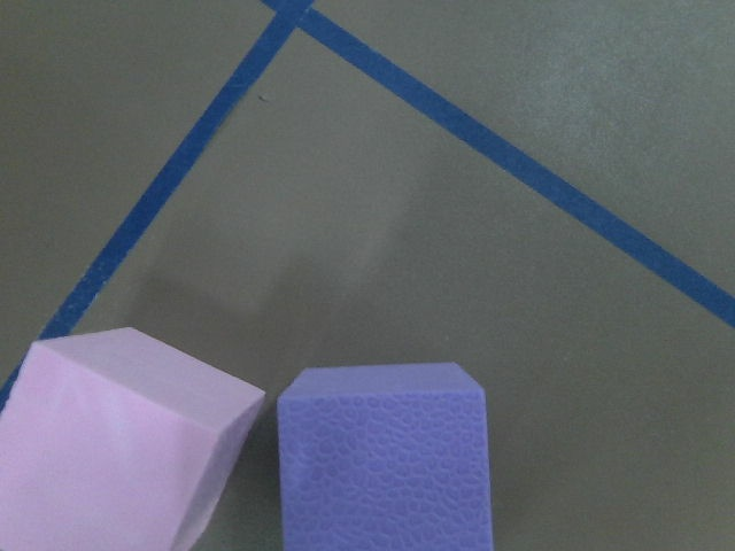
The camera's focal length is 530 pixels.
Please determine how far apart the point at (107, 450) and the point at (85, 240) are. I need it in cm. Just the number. 10.2
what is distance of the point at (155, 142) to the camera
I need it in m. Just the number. 0.220
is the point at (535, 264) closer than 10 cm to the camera no
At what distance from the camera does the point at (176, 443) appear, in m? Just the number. 0.155
